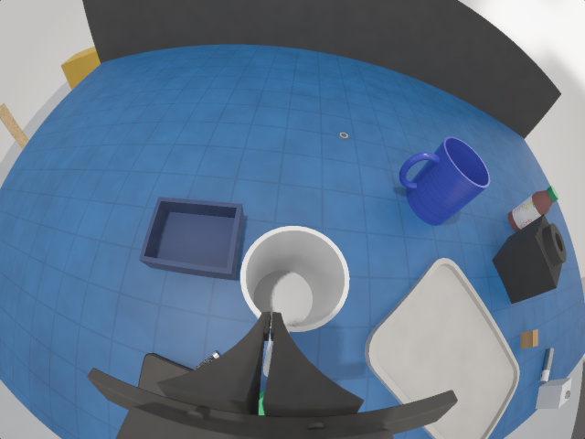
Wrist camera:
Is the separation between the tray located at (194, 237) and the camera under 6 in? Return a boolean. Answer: False
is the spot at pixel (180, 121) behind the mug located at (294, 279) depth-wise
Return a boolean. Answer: True
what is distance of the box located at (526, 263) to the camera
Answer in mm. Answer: 205 mm.
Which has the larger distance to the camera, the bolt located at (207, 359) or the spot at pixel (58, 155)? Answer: The spot at pixel (58, 155).
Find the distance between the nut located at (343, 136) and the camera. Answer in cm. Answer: 33.3 cm.
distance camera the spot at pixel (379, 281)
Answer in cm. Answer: 23.8 cm.
